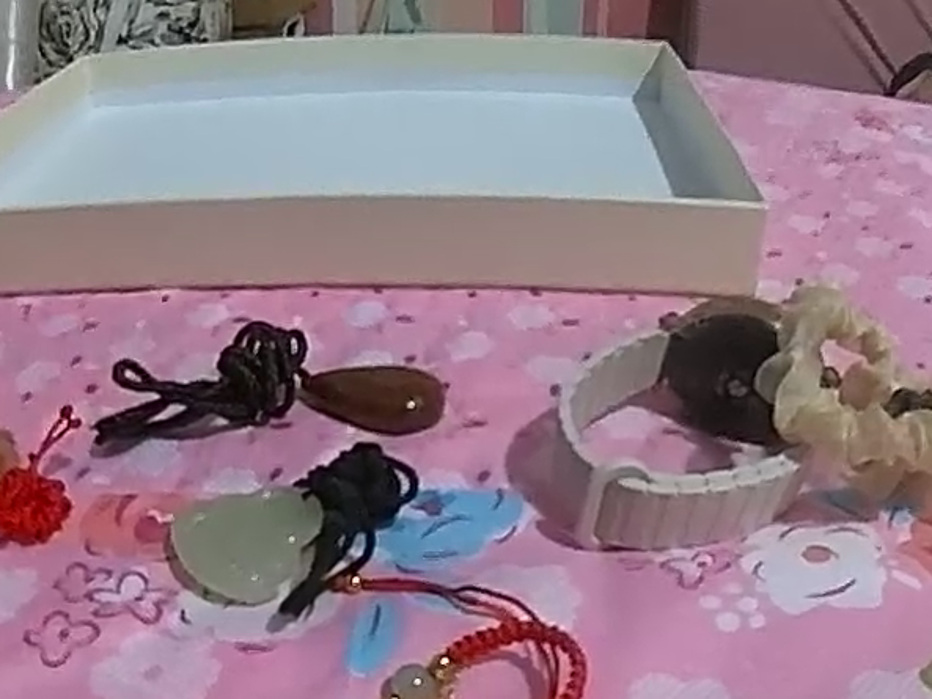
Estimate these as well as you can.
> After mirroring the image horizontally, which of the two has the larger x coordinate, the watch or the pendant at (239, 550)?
the pendant
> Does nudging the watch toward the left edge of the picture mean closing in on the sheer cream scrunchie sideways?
no
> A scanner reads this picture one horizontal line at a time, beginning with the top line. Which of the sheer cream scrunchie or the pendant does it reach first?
the sheer cream scrunchie
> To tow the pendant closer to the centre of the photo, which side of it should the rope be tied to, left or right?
right
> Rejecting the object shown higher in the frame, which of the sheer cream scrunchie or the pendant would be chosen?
the pendant
